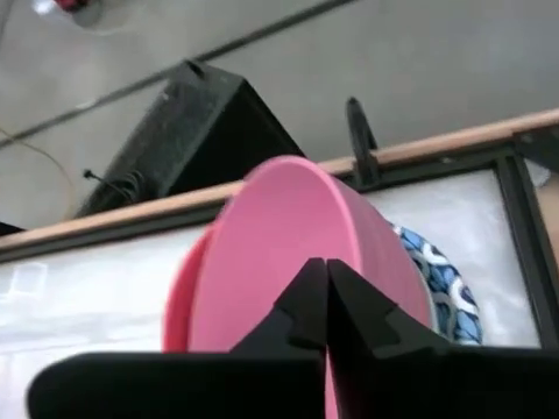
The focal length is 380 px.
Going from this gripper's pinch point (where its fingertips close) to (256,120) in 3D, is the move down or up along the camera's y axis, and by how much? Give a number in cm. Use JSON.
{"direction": "up", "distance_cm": 25.0}

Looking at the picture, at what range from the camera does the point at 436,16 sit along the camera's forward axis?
1264 millimetres

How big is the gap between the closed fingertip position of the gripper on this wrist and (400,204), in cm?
26.5

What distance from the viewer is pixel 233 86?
89.0 cm

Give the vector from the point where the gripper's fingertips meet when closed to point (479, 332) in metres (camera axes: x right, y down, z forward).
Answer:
(0.119, 0.062, 0.137)

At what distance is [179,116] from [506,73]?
3.032ft

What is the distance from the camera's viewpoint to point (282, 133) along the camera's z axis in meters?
1.104

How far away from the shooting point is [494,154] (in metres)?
0.318

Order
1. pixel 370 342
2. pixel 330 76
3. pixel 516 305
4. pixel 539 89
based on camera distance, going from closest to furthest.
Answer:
pixel 370 342 → pixel 516 305 → pixel 539 89 → pixel 330 76

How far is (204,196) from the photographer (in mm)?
453

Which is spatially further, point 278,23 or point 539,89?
point 278,23

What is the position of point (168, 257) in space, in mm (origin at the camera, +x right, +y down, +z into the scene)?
(-133, 58, 460)

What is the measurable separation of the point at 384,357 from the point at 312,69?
1.472 metres

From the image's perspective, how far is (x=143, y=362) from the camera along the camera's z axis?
35 mm

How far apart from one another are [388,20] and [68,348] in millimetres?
1386

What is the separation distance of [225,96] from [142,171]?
0.266 metres

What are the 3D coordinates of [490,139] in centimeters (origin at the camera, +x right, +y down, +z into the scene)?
(18.4, -6.1, 32.5)

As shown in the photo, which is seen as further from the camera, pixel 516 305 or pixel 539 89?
pixel 539 89

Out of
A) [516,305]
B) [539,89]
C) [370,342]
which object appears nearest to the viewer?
[370,342]

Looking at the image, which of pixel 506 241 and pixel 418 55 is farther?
pixel 418 55

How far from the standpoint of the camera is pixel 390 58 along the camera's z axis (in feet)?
4.195

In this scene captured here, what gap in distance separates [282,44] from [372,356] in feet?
5.377

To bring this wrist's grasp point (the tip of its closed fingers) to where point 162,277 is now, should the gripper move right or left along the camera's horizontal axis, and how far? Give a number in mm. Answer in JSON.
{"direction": "left", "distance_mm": 151}

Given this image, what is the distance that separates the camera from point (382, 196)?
1.195ft

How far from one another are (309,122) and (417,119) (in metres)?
0.365

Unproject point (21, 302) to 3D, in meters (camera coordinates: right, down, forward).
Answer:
(-0.374, 0.134, 0.553)

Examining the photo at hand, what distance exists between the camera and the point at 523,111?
40.10 inches
